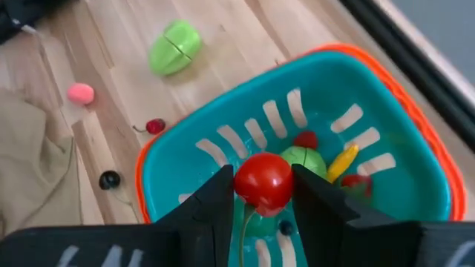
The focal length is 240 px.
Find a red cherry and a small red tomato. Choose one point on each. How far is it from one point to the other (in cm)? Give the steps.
Red cherry: pixel (306, 140), depth ≈ 25.8 cm
Small red tomato: pixel (263, 178), depth ≈ 9.5 cm
Offset in the image plane ≈ 6.1 cm
Depth offset = 25.8 - 9.5 = 16.3 cm
Straight-line distance = √(offset in the image plane² + depth offset²) = √(6.1² + 16.3²) = 17.4 cm
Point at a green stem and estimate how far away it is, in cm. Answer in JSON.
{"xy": [249, 208], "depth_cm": 10.0}
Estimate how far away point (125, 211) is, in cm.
30.6
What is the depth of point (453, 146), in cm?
24.7
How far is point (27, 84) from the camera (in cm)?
38.1
